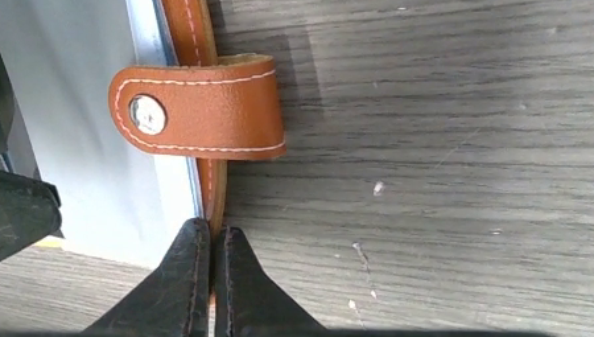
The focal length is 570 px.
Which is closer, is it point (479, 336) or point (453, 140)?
point (479, 336)

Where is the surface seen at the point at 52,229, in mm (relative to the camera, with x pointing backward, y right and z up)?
(-138, -62, -15)

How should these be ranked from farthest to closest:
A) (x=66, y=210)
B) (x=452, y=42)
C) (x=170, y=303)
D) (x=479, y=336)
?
1. (x=66, y=210)
2. (x=452, y=42)
3. (x=170, y=303)
4. (x=479, y=336)

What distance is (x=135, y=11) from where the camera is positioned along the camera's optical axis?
0.128 metres

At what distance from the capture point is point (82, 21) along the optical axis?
0.135 m

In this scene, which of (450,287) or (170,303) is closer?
(170,303)

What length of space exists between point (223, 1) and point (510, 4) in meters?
0.059

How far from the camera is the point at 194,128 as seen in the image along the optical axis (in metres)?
0.125

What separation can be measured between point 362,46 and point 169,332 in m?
0.072

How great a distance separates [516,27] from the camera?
10.8 cm

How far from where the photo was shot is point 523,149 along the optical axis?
0.119 metres

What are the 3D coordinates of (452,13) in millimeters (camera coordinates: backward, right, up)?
(-111, 29, 29)

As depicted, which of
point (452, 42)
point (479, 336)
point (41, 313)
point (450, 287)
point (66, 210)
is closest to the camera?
point (479, 336)

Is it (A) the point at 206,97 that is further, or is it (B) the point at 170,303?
(A) the point at 206,97

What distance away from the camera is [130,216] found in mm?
161

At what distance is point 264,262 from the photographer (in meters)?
0.162

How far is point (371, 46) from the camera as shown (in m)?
0.120

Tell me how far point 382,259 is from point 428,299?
1.5 cm

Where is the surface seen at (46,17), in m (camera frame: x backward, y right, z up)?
(-0.139, -0.064, 0.038)

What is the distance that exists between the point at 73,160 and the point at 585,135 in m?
0.127

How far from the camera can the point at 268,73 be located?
121mm

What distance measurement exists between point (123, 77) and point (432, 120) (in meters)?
0.068
